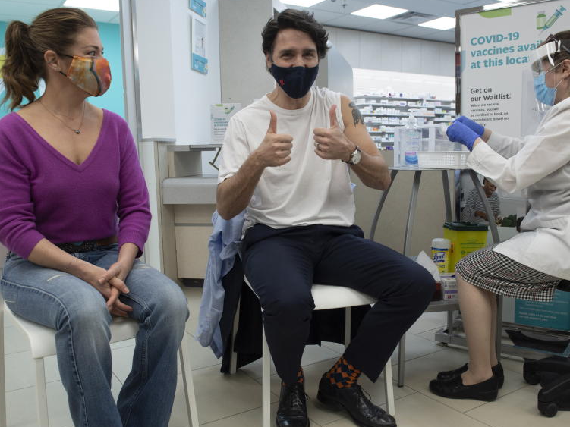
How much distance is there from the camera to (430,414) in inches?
71.0

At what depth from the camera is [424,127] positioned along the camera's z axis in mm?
2269

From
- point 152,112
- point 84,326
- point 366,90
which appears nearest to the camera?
point 84,326

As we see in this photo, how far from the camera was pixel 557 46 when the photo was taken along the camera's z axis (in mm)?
1808

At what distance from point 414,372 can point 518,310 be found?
699 millimetres

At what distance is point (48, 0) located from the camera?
23.0 feet

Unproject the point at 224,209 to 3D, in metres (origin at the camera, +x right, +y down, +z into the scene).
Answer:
(-0.21, -0.01, 1.80)

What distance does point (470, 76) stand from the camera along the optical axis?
8.37 ft

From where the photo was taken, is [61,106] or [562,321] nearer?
[61,106]

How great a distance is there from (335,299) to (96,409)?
76 cm

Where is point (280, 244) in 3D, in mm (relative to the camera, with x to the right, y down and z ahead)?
(-14, 107, 1773)

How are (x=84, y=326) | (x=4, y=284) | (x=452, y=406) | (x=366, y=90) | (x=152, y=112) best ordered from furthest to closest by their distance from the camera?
(x=366, y=90) → (x=152, y=112) → (x=452, y=406) → (x=4, y=284) → (x=84, y=326)

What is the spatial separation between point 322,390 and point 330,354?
567 millimetres

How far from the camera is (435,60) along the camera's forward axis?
10.5 metres

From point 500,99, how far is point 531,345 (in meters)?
1.20

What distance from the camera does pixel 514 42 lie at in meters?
2.45

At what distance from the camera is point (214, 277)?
1937 millimetres

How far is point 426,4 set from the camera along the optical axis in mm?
7768

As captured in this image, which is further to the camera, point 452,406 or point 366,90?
point 366,90

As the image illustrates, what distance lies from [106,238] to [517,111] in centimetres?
197

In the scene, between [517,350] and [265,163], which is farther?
[517,350]

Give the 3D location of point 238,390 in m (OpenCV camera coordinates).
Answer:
(-0.18, 0.70, 2.06)

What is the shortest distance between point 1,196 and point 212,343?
99cm
